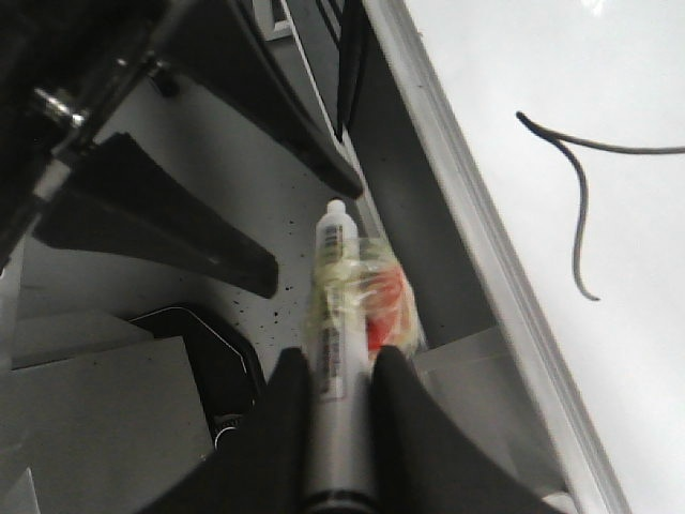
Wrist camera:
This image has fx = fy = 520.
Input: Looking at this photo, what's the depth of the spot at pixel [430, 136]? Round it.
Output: It's 25 cm away.
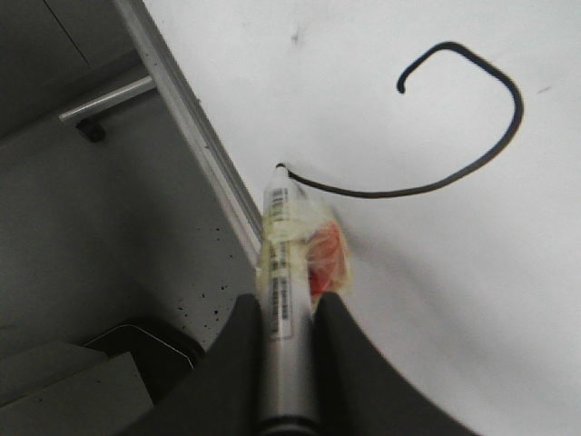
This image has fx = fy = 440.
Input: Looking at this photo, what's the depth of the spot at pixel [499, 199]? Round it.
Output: It's 14 cm away.
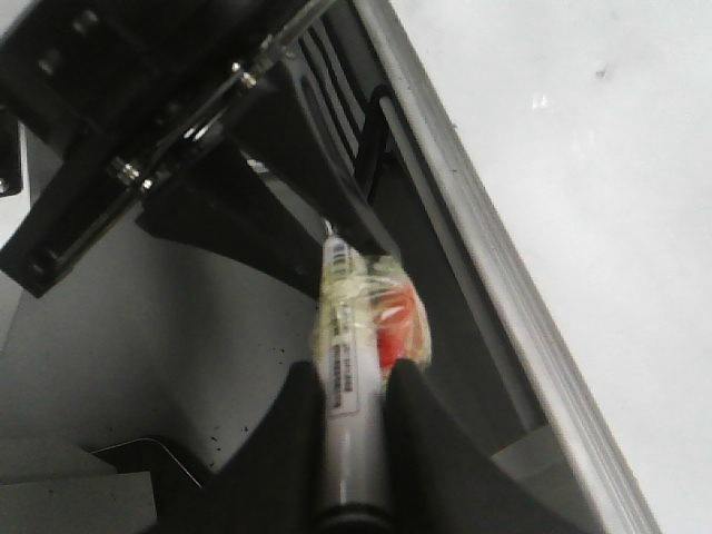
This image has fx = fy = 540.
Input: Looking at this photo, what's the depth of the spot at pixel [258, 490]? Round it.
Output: It's 7 cm away.
